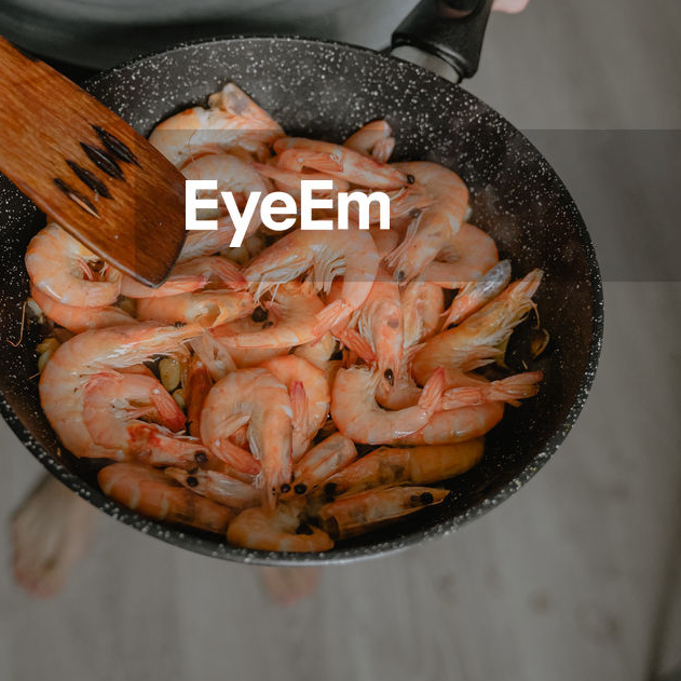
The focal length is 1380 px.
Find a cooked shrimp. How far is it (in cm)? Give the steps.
Pixel: (404, 466)
Endpoints: (296, 479), (482, 451)
Size in pixels = √((482 - 296)² + (479 - 451)²) = 188 px
True size ≈ 7.5 cm
Depth = focal length × true size / size in pixels = 1380 × 7.5 / 188 = 55.1 cm
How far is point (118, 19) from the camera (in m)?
0.67
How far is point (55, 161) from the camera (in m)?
0.54
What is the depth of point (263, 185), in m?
0.61
